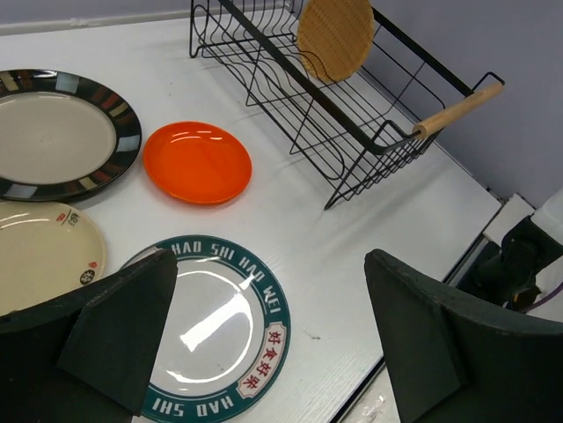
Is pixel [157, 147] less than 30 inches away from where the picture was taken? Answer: yes
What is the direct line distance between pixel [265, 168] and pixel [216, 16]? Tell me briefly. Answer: The Euclidean distance from pixel [265, 168] to pixel [216, 16] measures 16.8 inches.
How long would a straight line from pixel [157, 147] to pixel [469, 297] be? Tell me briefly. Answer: The real-world distance between pixel [157, 147] and pixel [469, 297] is approximately 18.3 inches.
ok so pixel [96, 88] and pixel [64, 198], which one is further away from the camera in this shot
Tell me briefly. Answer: Looking at pixel [96, 88] and pixel [64, 198], the one further back is pixel [96, 88].
